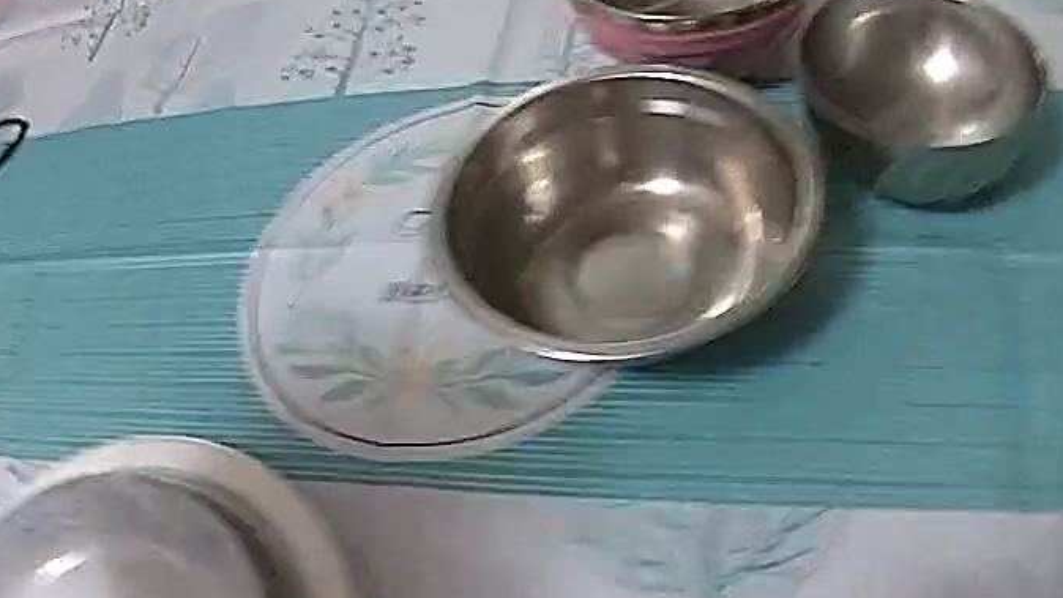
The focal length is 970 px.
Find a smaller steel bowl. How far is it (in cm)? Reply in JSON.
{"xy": [917, 81], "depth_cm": 39.0}
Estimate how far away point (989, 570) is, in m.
0.313
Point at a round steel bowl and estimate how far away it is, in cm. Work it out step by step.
Location: (628, 216)
Edges: (434, 215), (820, 215)
Size in the image = 820 − 434 = 386 px
Real size ≈ 14.7 cm
Distance from the camera = focal length × real size / size in the image = 970 × 14.7 / 386 = 36.9 cm
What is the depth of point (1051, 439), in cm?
33.5
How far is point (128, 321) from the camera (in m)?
0.425
